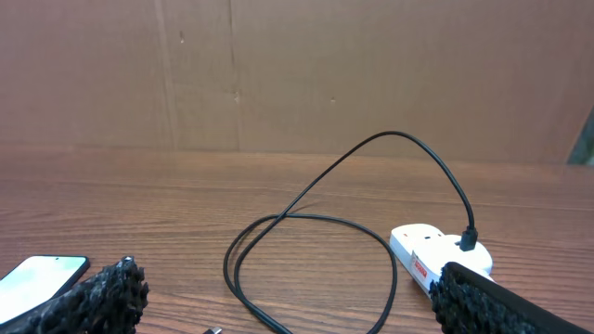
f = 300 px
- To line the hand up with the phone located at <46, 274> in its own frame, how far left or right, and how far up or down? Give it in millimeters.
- left by 270 millimeters / down by 171 millimeters
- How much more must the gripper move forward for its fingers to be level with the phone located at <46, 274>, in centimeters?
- 17.2 centimeters
